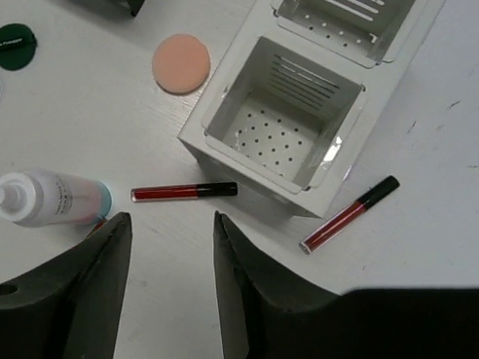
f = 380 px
Question: A lid slides in horizontally and hides the red pencil-like tube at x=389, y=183 only after hiding the small white bottle at x=33, y=197. From which side of the image does it enter: left or right?
Answer: left

Question: Which side of the gripper, right or left, faces away from the red pencil-like tube in the camera image?
Answer: left

Question: To centre the small white bottle at x=33, y=197 by trimming the frame, which side should I trim, left or right?
Answer: right

